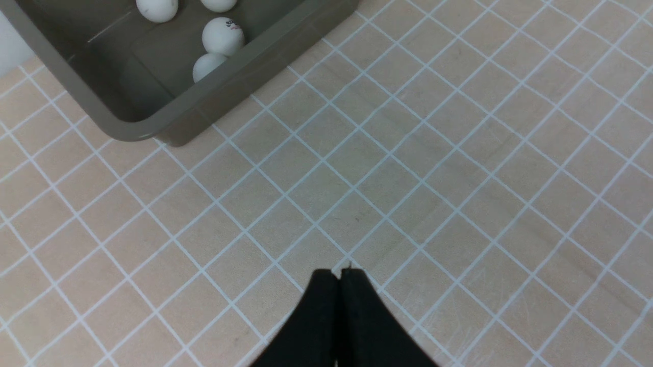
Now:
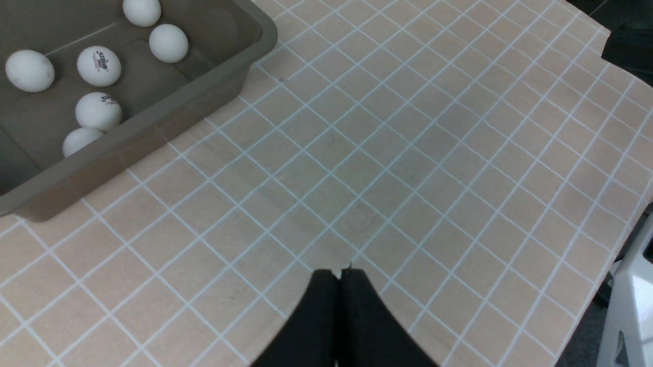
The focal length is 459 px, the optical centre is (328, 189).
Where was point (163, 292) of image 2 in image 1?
[292, 213]
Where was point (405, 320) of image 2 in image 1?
[541, 249]
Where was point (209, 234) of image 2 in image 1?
[332, 157]
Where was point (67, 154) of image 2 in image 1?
[196, 79]
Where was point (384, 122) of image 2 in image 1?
[520, 28]
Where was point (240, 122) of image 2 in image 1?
[357, 40]
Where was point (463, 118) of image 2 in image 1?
[617, 18]
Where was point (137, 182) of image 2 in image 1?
[262, 107]
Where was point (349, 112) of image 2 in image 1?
[478, 20]
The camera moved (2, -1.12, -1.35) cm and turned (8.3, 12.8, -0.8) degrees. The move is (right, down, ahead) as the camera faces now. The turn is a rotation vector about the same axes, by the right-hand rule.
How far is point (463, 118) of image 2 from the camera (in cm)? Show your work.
Same point in image 1: (617, 18)
Lens distortion: small
Without the rotation = (617, 18) rotated by (-8.3, -12.8, 0.8) degrees = (483, 106)
Disparity in x = 483 - 463 = 20 px
Pixels from centre = 483 - 328 = 155 px
Depth = (focal length × move right - pixels from centre × move ahead) / disparity = (459 × 2 - 155 × (-1.35)) / 20 = (918 - (-209.25)) / 20 = 1127.25 / 20 = 56.4 cm
